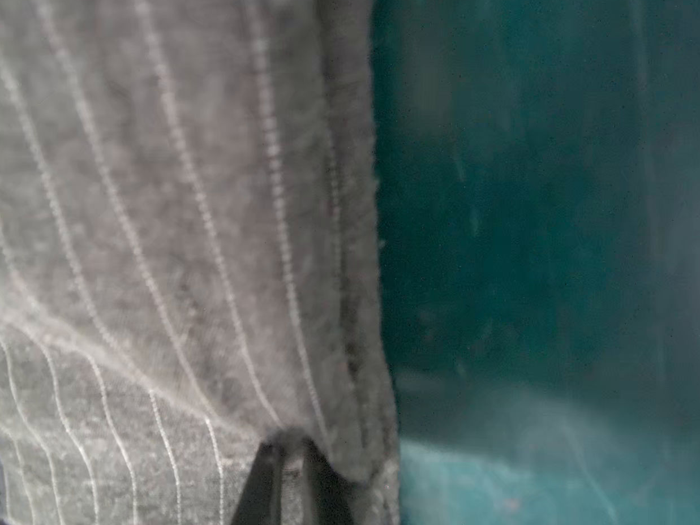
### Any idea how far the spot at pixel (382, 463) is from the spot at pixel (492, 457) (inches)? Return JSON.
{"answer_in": 0.9}

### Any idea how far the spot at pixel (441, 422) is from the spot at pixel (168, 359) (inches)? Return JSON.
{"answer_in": 2.5}

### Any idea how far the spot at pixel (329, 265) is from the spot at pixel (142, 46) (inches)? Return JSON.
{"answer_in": 1.8}

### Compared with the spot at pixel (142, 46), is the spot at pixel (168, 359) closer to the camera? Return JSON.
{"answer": false}

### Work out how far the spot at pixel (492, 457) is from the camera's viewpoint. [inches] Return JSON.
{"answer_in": 3.5}

